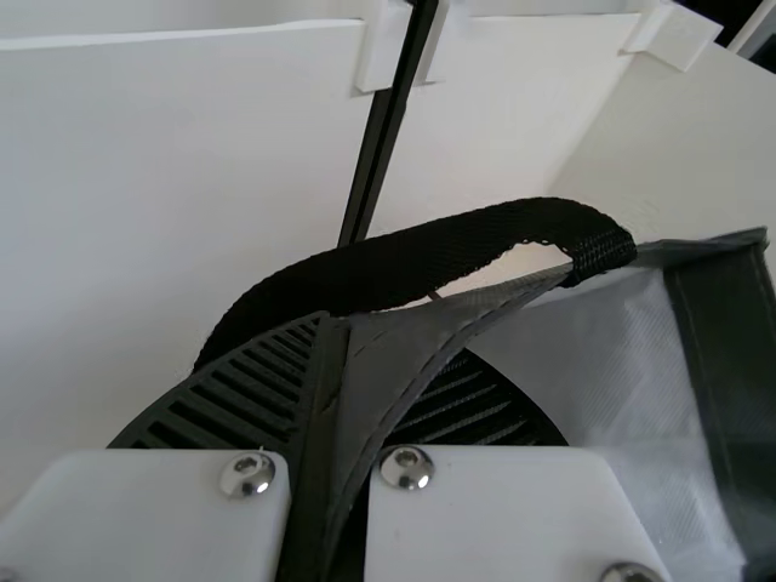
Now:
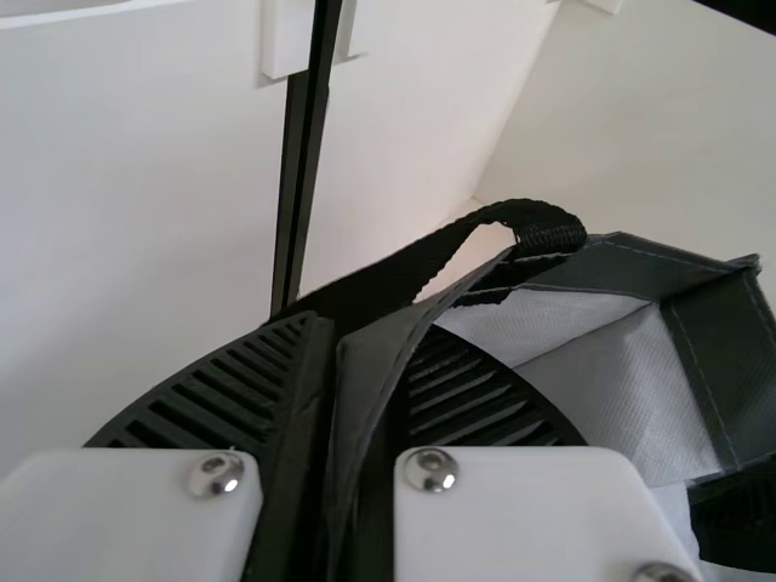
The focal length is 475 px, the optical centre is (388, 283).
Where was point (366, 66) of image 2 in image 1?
[443, 90]
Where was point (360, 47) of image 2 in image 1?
[438, 75]
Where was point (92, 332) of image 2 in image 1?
[191, 271]
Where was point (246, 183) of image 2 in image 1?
[327, 173]
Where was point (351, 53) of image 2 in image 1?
[428, 79]
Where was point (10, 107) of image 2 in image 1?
[181, 89]
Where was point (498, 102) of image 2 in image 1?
[563, 140]
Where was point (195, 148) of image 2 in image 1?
[294, 138]
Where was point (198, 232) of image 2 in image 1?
[283, 206]
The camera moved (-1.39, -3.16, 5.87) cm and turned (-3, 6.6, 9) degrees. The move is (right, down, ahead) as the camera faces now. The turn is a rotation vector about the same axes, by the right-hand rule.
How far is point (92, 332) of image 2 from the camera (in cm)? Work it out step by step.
In image 1: (191, 271)
Lens distortion: small
With the camera's turn undone = (191, 271) rotated by (3, -6.6, -9) degrees = (122, 282)
Parallax in y = 282 - 332 = -50 px
Pixels from centre = 282 - 283 = -1 px
Depth = (focal length × move down - pixels from centre × move ahead) / parallax = (475 × (-3.16) - (-1) × 5.87) / (-50) = (-1501 - (-5.87)) / (-50) = -1495.13 / (-50) = 29.9 cm
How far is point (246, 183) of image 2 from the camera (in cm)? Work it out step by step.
In image 1: (327, 173)
Lens distortion: small
With the camera's turn undone = (327, 173) rotated by (3, -6.6, -9) degrees = (250, 159)
Parallax in y = 159 - 183 = -24 px
Pixels from centre = 159 - 283 = -124 px
Depth = (focal length × move down - pixels from centre × move ahead) / parallax = (475 × (-3.16) - (-124) × 5.87) / (-24) = (-1501 - (-727.88)) / (-24) = -773.12 / (-24) = 32.2 cm
